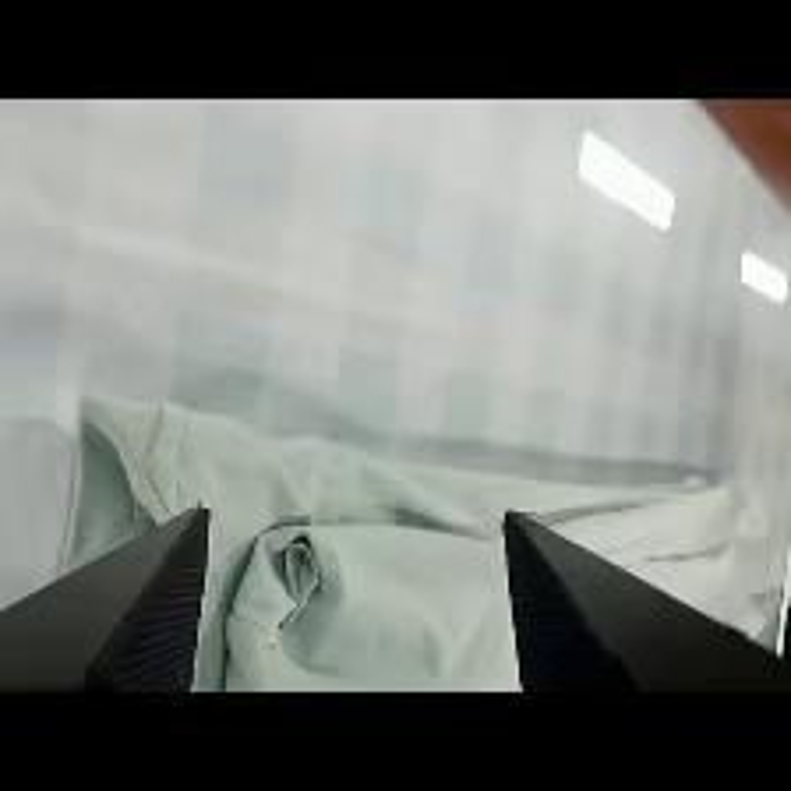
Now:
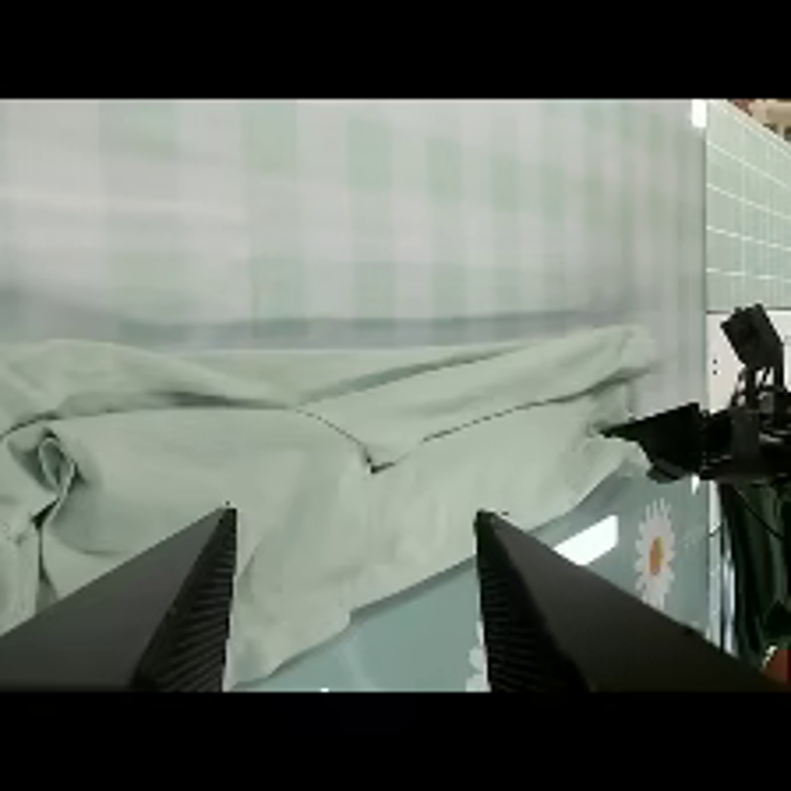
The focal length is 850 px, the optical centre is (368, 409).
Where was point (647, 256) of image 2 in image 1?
[757, 420]
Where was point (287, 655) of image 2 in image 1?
out of view
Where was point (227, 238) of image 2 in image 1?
[433, 352]
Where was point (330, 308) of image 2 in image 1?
[503, 435]
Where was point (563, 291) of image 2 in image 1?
[687, 445]
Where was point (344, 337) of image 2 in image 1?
[510, 465]
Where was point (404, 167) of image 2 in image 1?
[580, 304]
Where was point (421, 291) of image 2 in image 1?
[577, 428]
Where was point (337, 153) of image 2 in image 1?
[531, 282]
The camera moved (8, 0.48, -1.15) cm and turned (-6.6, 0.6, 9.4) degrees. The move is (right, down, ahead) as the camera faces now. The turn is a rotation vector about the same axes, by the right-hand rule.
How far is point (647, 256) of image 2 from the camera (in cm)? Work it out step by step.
Same point in image 1: (757, 420)
Lens distortion: small
With the camera's turn undone = (757, 420) rotated by (6.6, -0.6, -9.4) degrees = (738, 259)
Disparity in x = 738 − 647 = 91 px
Pixels from centre = 738 − 368 = 370 px
Depth = (focal length × move right − pixels from centre × move ahead) ÷ disparity = (850 × 8 − 370 × (-1.15)) ÷ 91 = (6800 − (-425.5)) ÷ 91 = 7225.5 ÷ 91 = 79.4 cm
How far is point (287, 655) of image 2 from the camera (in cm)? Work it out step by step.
Same point in image 1: out of view, so can't triangulate
Depth by eye ≈ 41.4 cm
